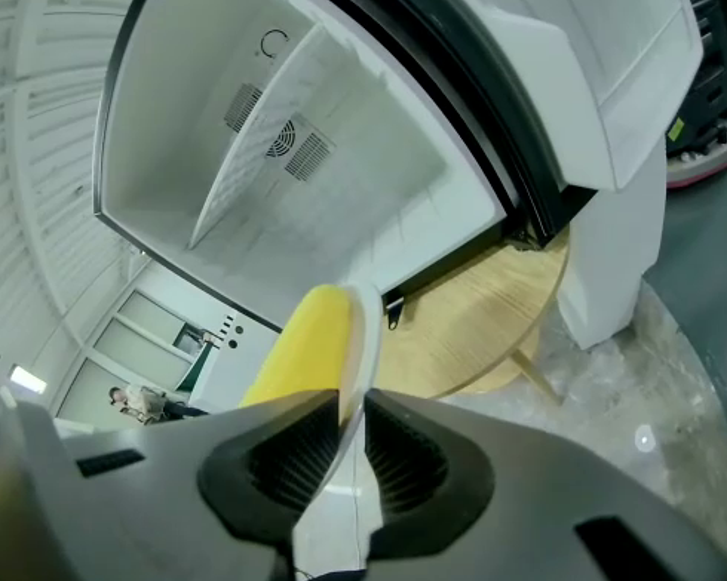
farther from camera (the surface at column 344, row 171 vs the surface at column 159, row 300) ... The surface at column 159, row 300.
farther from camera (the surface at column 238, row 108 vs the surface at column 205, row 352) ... The surface at column 205, row 352.
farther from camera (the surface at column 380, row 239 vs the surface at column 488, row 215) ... The surface at column 380, row 239.
